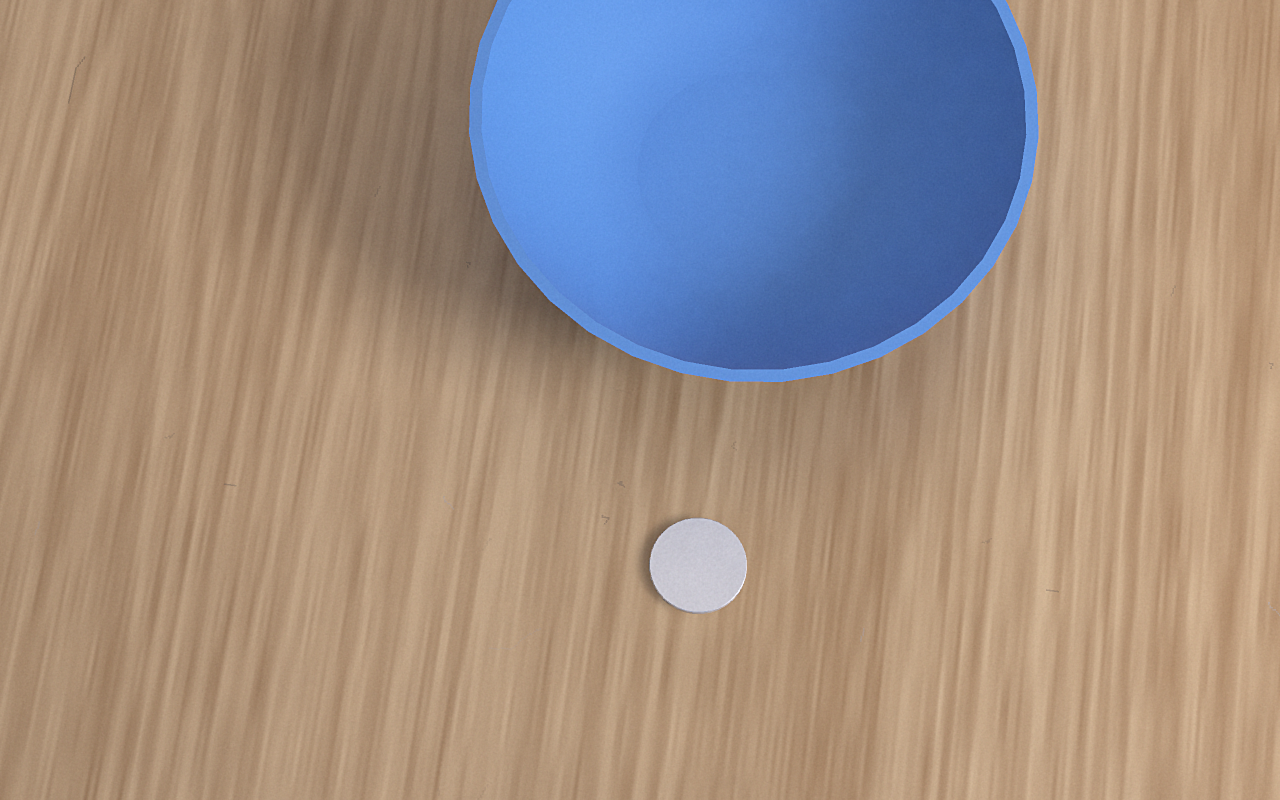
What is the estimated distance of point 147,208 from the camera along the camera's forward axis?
2.304 ft

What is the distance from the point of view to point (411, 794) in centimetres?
65.7

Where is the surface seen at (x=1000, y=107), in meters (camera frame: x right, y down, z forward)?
(0.088, -0.072, 0.678)

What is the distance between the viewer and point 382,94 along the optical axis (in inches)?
28.04

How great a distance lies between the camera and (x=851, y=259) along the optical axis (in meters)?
0.69

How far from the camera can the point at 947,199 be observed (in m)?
0.69

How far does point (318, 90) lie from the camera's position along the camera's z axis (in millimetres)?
712

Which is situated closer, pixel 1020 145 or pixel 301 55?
pixel 1020 145

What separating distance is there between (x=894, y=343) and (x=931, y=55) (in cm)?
8.9

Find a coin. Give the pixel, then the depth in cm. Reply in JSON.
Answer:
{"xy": [698, 565], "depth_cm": 67.3}

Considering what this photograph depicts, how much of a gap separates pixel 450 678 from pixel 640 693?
46mm

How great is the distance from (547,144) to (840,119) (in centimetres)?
7.6

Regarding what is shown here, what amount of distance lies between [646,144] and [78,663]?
0.19 meters

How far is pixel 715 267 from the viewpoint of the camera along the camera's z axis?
69.4 centimetres

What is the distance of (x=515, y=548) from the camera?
676 millimetres

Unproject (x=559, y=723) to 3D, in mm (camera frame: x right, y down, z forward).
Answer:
(-19, 78, 663)
